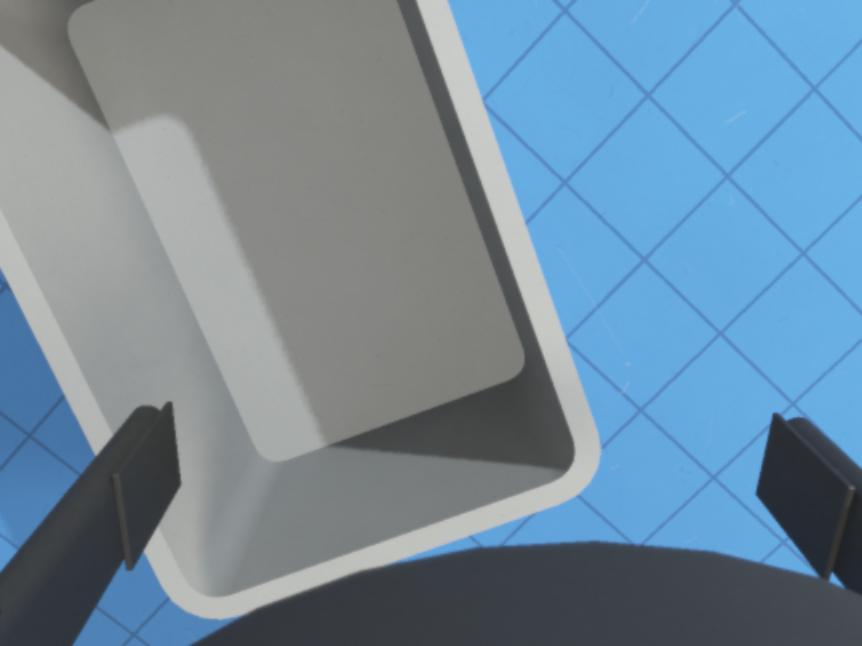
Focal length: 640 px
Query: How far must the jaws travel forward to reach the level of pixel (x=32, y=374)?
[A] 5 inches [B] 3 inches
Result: [B] 3 inches
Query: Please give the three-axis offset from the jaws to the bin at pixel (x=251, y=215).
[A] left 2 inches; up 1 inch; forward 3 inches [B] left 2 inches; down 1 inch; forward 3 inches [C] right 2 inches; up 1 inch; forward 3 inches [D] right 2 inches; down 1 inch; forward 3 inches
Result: [A] left 2 inches; up 1 inch; forward 3 inches
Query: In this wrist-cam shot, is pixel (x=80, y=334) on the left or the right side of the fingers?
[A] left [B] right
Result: [A] left
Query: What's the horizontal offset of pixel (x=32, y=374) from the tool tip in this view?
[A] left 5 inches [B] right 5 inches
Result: [A] left 5 inches
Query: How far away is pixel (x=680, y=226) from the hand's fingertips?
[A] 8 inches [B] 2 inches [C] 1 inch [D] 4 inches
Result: [D] 4 inches
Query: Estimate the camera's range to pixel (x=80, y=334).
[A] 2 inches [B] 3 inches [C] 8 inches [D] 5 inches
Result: [D] 5 inches
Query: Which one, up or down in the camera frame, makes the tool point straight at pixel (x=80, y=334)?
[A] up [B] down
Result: [A] up
